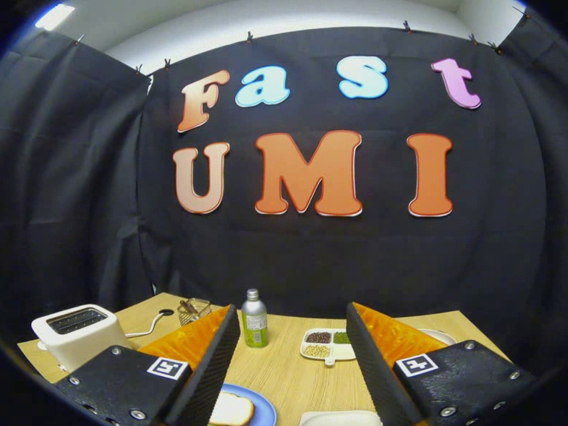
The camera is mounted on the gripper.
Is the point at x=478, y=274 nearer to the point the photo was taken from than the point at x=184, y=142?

yes

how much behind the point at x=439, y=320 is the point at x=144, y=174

0.553 metres

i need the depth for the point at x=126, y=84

1.001 metres

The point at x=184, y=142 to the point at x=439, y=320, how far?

1.316 metres

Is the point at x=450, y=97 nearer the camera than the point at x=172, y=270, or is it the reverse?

the point at x=450, y=97

